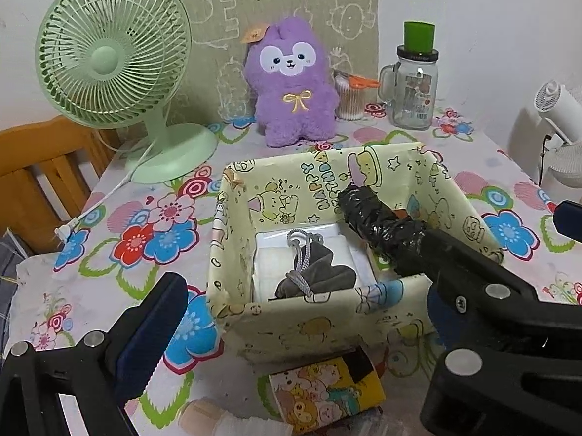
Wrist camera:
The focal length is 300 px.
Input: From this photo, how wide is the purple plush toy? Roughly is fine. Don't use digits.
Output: Fourteen centimetres
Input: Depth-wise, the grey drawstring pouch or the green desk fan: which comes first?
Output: The grey drawstring pouch
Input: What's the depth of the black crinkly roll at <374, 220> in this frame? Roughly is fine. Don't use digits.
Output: Twenty-six centimetres
